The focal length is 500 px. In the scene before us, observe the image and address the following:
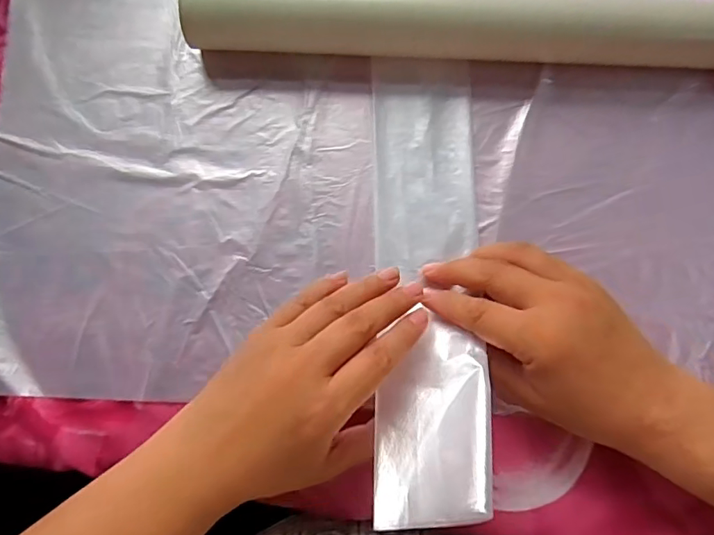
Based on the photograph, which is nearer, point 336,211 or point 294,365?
point 294,365

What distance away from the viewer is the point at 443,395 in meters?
0.25

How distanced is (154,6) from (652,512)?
426mm

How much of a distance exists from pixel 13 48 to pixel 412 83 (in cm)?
25.5

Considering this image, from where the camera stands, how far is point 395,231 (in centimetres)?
30.3

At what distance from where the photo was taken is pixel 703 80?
0.31m

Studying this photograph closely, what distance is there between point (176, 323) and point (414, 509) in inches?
6.62

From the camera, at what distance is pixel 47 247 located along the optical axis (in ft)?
1.00

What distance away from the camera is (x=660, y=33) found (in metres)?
0.27

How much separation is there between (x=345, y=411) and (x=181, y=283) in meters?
0.13

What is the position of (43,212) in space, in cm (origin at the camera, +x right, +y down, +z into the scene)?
(-18.9, -3.4, 30.6)

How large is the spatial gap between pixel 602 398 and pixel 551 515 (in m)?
0.09

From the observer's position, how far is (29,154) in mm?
310

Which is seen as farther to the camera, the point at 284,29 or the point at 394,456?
the point at 284,29

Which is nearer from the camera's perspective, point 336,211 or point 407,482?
point 407,482

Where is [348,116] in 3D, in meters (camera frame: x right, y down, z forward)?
(-0.005, -0.095, 0.311)

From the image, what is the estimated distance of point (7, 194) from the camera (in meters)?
0.31

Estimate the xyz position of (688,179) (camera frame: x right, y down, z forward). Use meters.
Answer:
(0.207, -0.055, 0.305)

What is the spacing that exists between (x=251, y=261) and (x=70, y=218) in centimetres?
11.2

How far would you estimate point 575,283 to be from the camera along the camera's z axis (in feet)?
0.81

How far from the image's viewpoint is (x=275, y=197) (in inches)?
12.08
